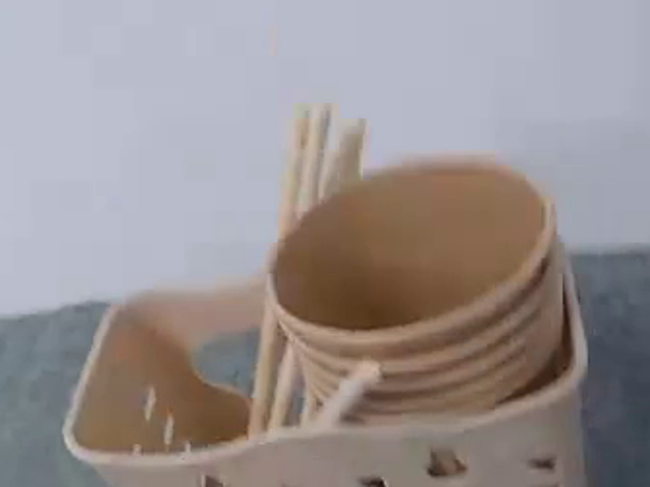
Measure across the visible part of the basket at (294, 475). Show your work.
Real size ~ 13.6 cm
Edges: (107, 482), (582, 465)
Apparent size = sqrt((582 - 107)**2 + (482 - 465)**2) = 475 px
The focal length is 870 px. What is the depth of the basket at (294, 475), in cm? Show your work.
Depth = focal length * real size / apparent size = 870 * 13.6 / 475 = 24.9 cm
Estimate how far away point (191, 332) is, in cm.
30.9
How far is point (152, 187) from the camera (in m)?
0.513
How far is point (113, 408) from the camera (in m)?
0.284
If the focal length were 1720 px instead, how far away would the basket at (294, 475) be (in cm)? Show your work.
Depth = focal length * real size / apparent size = 1720 * 13.6 / 475 = 49.2 cm
